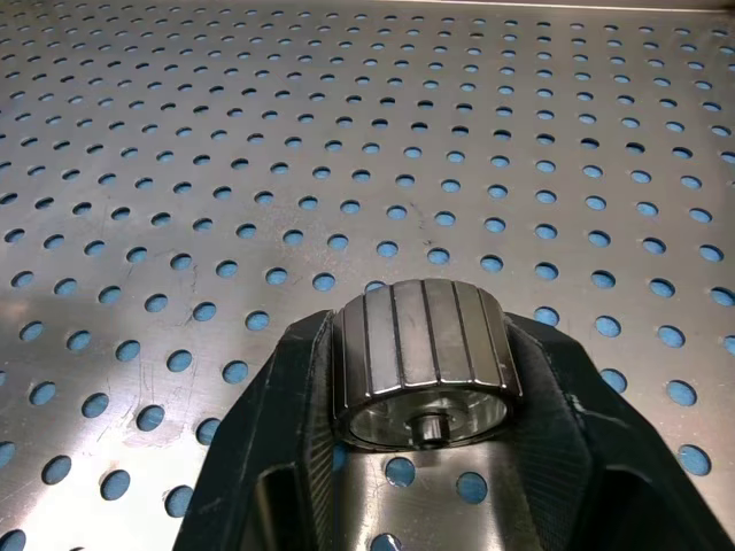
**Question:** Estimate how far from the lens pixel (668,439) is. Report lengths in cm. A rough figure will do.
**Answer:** Roughly 10 cm.

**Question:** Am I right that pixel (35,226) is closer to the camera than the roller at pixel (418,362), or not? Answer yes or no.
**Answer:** no

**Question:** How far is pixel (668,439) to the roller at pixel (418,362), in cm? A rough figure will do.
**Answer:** Somewhere around 6 cm.

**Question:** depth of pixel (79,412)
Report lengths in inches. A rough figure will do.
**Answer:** Pixel (79,412) sits about 4 in away.

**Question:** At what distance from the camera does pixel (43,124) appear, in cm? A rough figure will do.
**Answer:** I'd say 19 cm.

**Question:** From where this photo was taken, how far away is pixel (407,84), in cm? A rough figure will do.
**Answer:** It's 19 cm away.

